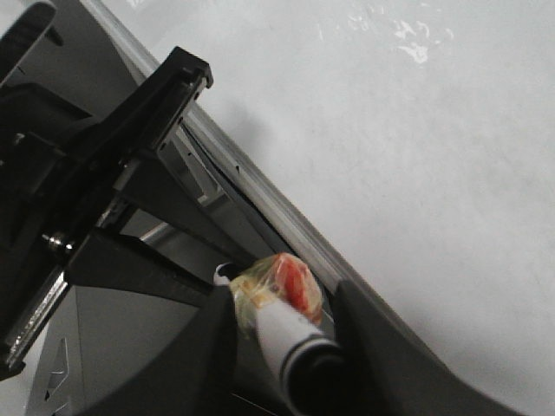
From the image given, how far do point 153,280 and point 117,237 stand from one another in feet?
0.071

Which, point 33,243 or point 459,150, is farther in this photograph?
point 459,150

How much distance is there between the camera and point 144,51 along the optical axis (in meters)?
0.373

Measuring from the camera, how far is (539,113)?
0.161 m

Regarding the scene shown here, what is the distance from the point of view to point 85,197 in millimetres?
163

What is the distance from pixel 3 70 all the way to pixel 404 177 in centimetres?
16.6

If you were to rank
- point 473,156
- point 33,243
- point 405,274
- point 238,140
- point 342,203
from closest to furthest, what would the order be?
point 33,243 < point 473,156 < point 405,274 < point 342,203 < point 238,140

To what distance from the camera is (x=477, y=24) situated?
0.573 ft

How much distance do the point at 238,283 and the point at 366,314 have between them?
49 millimetres

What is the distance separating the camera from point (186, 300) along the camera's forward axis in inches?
6.79

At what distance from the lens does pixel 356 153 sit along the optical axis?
8.61 inches

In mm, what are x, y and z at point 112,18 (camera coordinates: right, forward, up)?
(-167, 424, 179)

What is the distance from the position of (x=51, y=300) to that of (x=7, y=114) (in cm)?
7.2

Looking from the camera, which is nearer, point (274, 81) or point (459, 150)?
point (459, 150)

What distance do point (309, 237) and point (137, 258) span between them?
0.352 feet

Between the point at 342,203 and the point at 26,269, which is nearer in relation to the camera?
the point at 26,269

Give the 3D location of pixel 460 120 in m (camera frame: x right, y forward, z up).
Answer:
(0.076, 0.181, 0.034)

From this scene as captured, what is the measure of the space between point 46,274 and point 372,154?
15.2cm

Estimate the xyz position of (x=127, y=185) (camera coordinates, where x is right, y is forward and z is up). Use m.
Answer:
(-0.059, 0.163, 0.005)

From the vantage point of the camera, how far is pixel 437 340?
19.3 centimetres

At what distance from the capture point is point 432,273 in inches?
7.63

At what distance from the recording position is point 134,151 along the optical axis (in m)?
0.173

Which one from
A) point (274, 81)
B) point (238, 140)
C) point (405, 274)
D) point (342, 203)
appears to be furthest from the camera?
point (238, 140)
